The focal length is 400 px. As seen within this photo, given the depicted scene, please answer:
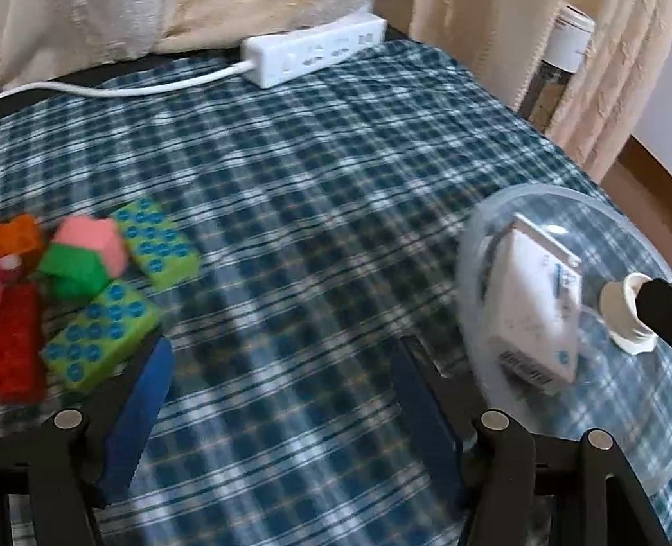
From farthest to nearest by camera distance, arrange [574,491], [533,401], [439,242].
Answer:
[439,242] → [533,401] → [574,491]

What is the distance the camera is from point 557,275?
221mm

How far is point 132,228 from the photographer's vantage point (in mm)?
203

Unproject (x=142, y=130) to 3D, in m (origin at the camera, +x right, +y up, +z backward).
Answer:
(-0.152, 0.112, -0.272)

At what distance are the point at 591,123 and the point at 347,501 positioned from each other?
4.156 ft

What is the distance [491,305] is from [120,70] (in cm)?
38.1

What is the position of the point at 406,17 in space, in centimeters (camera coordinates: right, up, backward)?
(10.9, 34.2, -45.5)

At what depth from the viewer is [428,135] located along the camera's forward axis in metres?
0.33

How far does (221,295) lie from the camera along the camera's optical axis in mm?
206

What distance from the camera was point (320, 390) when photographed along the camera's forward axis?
0.611 feet

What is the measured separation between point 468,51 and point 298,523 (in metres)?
0.59

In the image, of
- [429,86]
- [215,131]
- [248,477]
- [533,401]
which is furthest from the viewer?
[429,86]

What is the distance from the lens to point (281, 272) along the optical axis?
0.724ft

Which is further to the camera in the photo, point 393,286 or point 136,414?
point 393,286

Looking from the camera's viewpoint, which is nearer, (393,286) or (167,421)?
(167,421)

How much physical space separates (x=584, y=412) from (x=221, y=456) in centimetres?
20.7

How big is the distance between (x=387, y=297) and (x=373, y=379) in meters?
0.05

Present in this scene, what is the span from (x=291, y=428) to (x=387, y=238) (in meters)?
0.13

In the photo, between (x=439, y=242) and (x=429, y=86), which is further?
(x=429, y=86)

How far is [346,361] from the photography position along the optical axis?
197 mm

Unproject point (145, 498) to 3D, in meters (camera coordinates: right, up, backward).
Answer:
(-0.079, -0.103, -0.140)

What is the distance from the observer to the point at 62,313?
7.07 inches

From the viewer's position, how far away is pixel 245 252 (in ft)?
0.73
